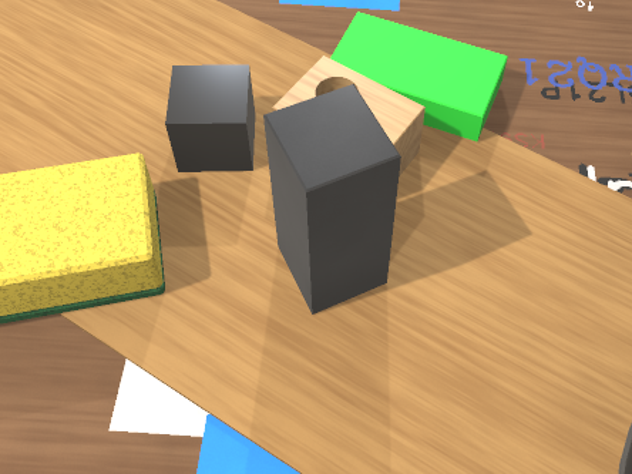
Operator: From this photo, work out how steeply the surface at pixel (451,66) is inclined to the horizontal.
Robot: roughly 0°
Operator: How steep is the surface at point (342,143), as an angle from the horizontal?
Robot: roughly 0°
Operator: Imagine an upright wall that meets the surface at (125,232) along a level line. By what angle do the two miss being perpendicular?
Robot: roughly 0°
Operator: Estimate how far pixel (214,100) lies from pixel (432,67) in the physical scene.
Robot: roughly 0.119 m
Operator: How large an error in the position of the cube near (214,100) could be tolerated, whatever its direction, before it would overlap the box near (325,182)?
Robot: roughly 0.048 m
